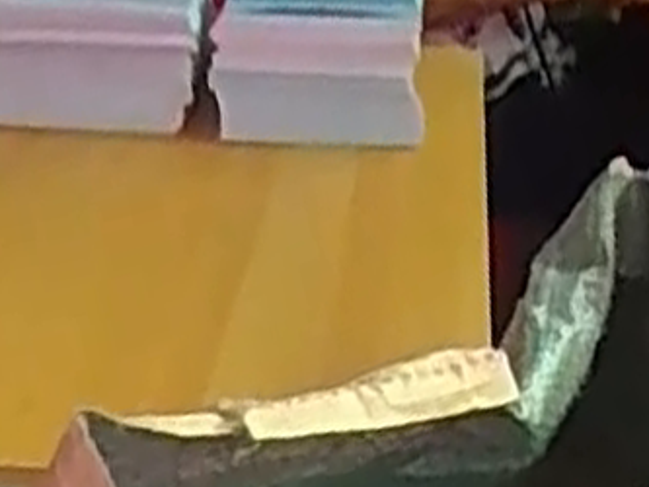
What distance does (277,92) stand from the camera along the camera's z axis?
3.142 feet

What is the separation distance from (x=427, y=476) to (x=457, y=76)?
0.493m

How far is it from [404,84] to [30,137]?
0.232 meters

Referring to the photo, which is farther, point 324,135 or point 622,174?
point 324,135

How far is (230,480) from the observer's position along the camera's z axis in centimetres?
46.5

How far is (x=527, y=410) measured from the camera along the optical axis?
49.5 cm

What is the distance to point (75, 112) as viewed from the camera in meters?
0.996

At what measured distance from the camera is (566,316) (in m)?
0.557

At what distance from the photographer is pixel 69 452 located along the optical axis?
0.379m

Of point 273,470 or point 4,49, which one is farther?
point 4,49

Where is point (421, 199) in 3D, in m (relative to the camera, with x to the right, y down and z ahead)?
(0.063, -0.028, 0.985)

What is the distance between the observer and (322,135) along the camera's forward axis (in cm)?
97.3

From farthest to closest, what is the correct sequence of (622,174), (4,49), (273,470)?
(4,49) > (622,174) > (273,470)

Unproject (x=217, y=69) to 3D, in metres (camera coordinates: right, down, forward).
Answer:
(-0.067, -0.109, 0.958)

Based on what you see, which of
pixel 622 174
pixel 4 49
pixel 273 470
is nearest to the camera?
pixel 273 470

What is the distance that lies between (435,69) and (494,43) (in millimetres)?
519

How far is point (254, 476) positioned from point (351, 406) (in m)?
0.050

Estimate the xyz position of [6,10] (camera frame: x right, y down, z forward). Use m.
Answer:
(-0.194, -0.143, 0.944)

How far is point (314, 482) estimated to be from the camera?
48.9cm

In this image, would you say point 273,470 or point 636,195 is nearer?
point 273,470

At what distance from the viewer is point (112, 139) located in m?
0.926

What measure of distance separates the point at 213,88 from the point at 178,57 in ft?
0.103

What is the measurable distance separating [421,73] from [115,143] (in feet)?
0.643
